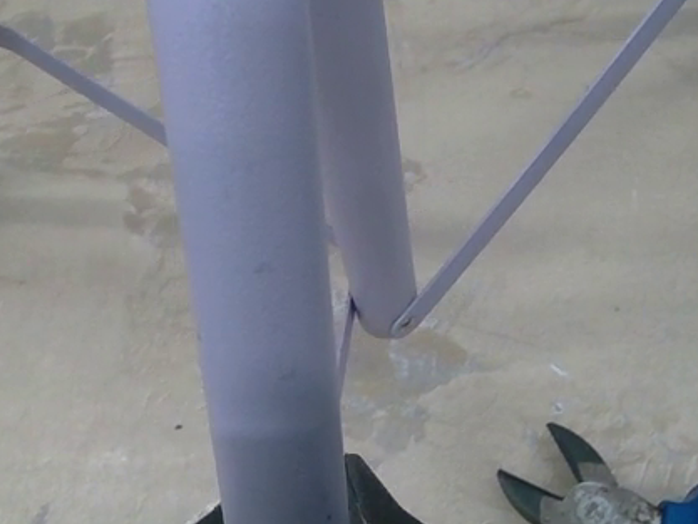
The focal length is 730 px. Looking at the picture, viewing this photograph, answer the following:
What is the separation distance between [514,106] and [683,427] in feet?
0.48

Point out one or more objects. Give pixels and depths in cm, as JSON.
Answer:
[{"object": "blue-handled pliers", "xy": [670, 519], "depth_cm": 20.0}]

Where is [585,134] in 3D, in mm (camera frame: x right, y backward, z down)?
(94, -296, -50)

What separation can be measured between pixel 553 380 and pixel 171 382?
0.444 feet

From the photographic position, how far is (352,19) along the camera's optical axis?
12.8 cm

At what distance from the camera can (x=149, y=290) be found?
0.29 meters

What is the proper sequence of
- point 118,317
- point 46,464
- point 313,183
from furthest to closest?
point 118,317, point 46,464, point 313,183

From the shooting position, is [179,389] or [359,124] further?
[179,389]

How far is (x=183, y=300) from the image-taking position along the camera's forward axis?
0.924 feet

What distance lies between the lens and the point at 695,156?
28.5cm

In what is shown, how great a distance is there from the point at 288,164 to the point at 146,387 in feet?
0.72

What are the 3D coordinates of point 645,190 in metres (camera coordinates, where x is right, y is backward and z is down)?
(0.111, -0.279, -0.027)

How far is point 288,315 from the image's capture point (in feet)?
0.21

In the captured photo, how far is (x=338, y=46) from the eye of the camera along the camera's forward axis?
129 millimetres

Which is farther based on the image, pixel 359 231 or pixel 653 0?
pixel 653 0

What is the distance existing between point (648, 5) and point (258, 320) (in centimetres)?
32.2

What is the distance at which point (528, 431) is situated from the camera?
0.777 feet

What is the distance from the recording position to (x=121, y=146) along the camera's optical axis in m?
0.33
